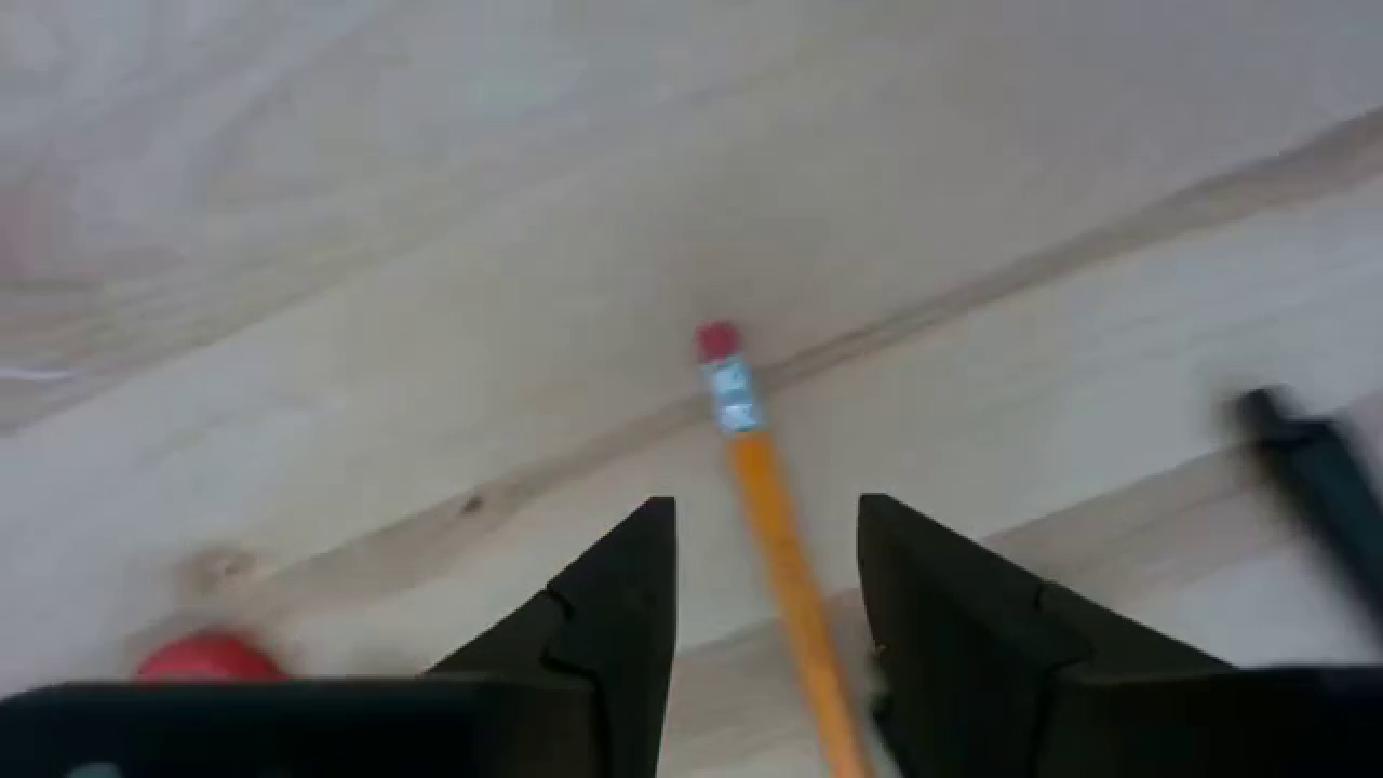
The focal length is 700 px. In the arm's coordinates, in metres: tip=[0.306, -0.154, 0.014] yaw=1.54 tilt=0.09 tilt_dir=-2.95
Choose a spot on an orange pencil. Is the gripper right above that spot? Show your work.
Orange pencil: pixel (718, 338)
Where the gripper would land: (753, 463)
Gap right in the picture ≈ -0.007 m
Gap up in the picture ≈ 0.024 m
Picture right, in the arm's axes = (cos(yaw), sin(yaw)) = (cos(1.54), sin(1.54)) = (0.031, 1.000)
Picture up, in the arm's axes = (-sin(yaw), cos(yaw)) = (-1.000, 0.031)
Move = gap right × picture right + gap up × picture up = -0.007 × (0.031, 1.000) + 0.024 × (-1.000, 0.031) = (-0.024, -0.006) m
Target = tip + move = (0.306, -0.154) + (-0.024, -0.006) = (0.282, -0.160) m
Length of the move = √((-0.024)² + (-0.006)²) = 0.025 m
Lined up (within 0.02 m)? 0.025 ≥ 0.02, so no
